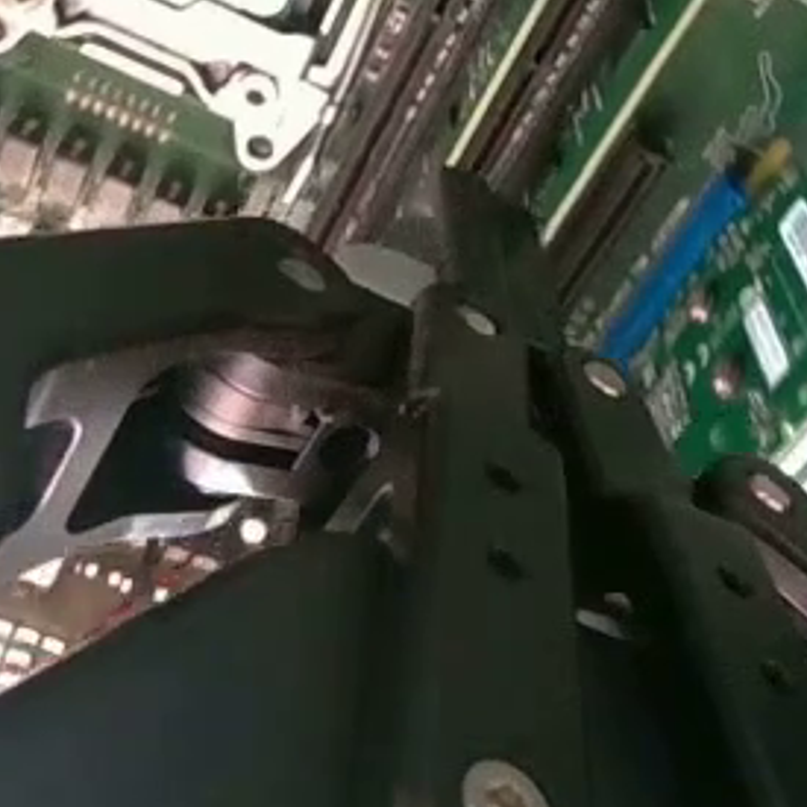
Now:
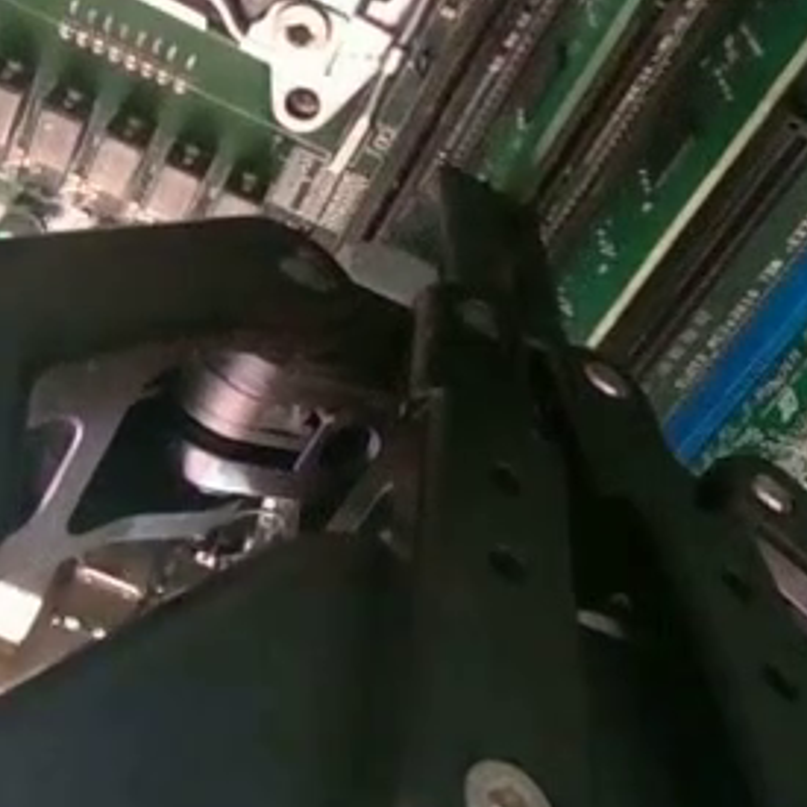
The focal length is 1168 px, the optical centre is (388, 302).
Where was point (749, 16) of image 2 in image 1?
[597, 75]
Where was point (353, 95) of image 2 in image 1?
[300, 140]
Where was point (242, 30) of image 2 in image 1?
[209, 95]
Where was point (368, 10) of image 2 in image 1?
[309, 76]
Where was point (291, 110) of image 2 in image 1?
[252, 153]
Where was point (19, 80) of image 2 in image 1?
[35, 136]
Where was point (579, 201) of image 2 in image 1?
hidden
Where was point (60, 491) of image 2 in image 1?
on the gripper
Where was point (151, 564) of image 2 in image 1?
hidden
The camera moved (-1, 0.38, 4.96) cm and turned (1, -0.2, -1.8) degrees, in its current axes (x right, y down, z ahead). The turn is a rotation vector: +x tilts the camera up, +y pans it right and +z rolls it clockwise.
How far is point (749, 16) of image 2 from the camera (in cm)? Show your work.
In image 1: (597, 75)
Lens distortion: small
With the camera's turn undone = (597, 75) rotated by (-1, 0.2, 1.8) degrees = (607, 103)
Parallax in x = 607 - 749 = -142 px
Pixels from centre = 607 - 388 = 219 px
Depth = (focal length * move right - pixels from centre * move ahead) / parallax = (1168 * (-1) - 219 * 4.96) / (-142) = (-1168 - 1086.24) / (-142) = -2254.24 / (-142) = 15.9 cm
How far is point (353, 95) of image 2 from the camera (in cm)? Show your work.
In image 1: (300, 140)
Lens distortion: small
With the camera's turn undone = (300, 140) rotated by (-1, 0.2, 1.8) degrees = (309, 158)
Parallax in y = 158 - 95 = 63 px
Pixels from centre = 158 - 302 = -144 px
Depth = (focal length * move down - pixels from centre * move ahead) / parallax = (1168 * 0.38 - (-144) * 4.96) / 63 = (443.84 - (-714.24)) / 63 = 1158.08 / 63 = 18.4 cm
